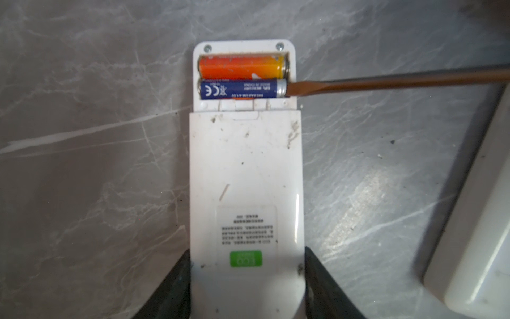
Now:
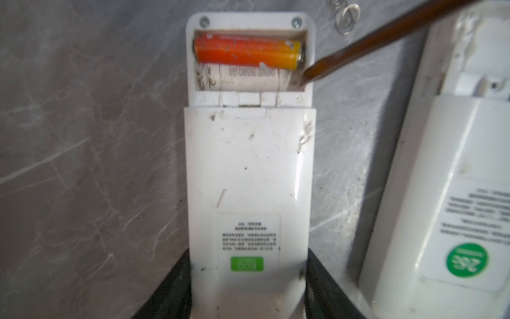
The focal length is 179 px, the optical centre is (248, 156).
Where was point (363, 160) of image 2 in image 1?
[444, 167]
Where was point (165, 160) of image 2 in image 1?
hidden
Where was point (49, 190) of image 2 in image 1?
[130, 151]
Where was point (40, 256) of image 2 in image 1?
[99, 220]
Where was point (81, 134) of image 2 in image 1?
[183, 102]
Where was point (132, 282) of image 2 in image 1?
hidden
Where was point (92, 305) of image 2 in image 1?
[145, 279]
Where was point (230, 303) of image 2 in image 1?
moved
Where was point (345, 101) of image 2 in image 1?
[438, 115]
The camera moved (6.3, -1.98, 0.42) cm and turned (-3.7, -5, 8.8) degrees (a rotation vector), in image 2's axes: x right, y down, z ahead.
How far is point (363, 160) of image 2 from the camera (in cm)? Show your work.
Match in image 1: (444, 167)
Lens distortion: small
Without the rotation = (444, 167) rotated by (3.7, 5, -8.8) degrees = (481, 121)
Disparity in x = 481 - 363 = 118 px
Pixels from centre = 481 - 248 = 233 px
Depth = (focal length * move right - pixels from centre * move ahead) / disparity = (179 * 6.3 - 233 * 0.42) / 118 = (1127.7 - 97.86) / 118 = 1029.84 / 118 = 8.7 cm
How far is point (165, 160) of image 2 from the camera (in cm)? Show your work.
Match in image 1: hidden, so can't triangulate
Estimated depth: about 10.0 cm
